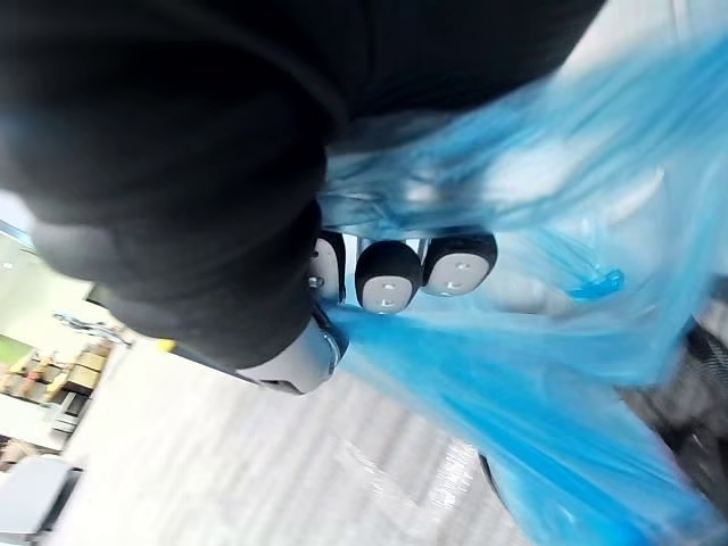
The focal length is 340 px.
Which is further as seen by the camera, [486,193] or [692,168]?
[692,168]

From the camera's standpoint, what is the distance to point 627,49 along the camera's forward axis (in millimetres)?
186

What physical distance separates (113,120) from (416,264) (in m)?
0.09

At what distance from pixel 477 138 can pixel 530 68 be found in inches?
1.61

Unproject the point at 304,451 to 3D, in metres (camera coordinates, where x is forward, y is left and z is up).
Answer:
(0.859, 0.125, -0.408)

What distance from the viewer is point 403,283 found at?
11.8 cm

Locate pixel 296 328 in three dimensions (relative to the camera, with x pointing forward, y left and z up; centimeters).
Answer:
(10.5, 1.8, -1.2)

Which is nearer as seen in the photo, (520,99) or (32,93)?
(32,93)

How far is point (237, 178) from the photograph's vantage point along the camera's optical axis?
2.37 inches

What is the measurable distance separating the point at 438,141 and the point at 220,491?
1172mm

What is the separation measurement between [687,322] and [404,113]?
0.22 meters

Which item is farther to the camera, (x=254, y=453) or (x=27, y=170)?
(x=254, y=453)

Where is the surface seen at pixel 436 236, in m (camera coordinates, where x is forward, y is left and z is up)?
(0.120, -0.029, 0.018)

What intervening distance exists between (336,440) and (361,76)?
84.8 cm

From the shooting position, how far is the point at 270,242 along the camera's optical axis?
79 millimetres

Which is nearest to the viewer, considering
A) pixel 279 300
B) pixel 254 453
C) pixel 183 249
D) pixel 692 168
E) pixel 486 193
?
pixel 183 249

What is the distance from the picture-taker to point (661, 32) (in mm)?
187

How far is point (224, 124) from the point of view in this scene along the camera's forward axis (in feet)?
0.17

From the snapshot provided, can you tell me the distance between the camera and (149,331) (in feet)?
0.27

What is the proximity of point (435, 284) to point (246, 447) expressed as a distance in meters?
1.06

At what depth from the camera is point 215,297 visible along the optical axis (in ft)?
0.27

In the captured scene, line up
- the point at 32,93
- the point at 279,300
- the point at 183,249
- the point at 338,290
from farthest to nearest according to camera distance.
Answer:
the point at 338,290, the point at 279,300, the point at 183,249, the point at 32,93

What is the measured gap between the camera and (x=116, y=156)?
5.1 centimetres
